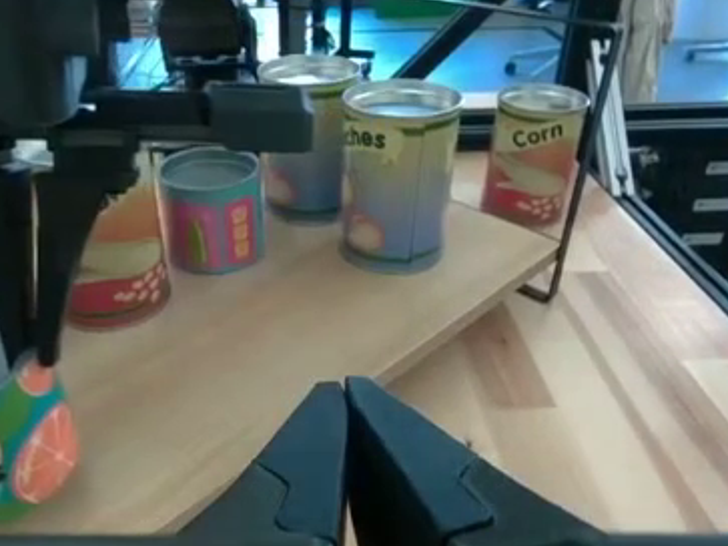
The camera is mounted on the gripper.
How far ahead along the tool axis is the silvery-topped can located at column 301, row 175 from the TCP, in cm? Round it. Answer: 33
Is the silvery-topped can located at column 301, row 175 on the gripper's line, within 4 centimeters? Answer yes or no. Answer: yes
